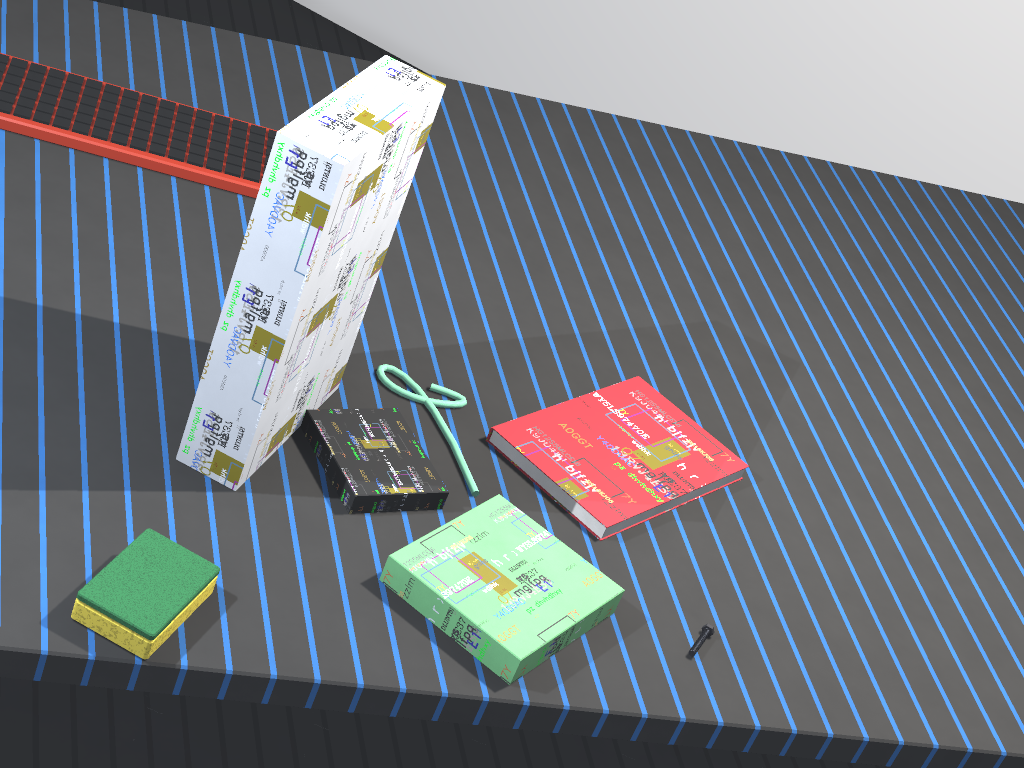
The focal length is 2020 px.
> Which is further off, the keyboard at column 132, row 127 or the sponge at column 145, row 593?
The keyboard.
> Guess how far the spot at pixel column 177, row 137 is from the lens. A rough figure will do.
2.0 meters.
> Guess how far the box at column 502, row 587 is from the lens. A rough figure will do.
1.6 meters.
